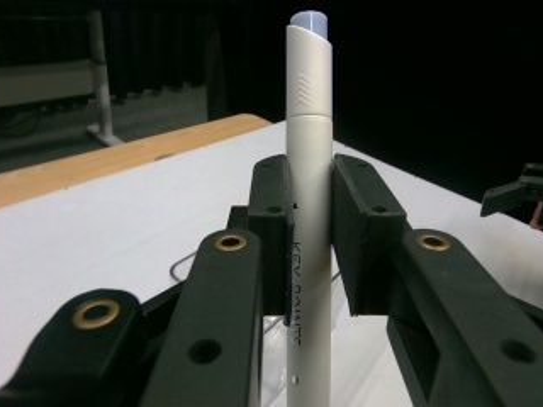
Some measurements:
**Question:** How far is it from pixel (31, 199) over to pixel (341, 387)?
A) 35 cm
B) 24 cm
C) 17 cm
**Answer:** A

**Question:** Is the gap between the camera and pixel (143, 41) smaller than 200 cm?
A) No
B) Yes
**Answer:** A

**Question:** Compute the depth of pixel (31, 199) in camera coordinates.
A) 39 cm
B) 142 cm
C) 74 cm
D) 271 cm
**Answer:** A

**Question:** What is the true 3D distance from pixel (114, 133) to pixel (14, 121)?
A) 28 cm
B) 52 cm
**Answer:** B

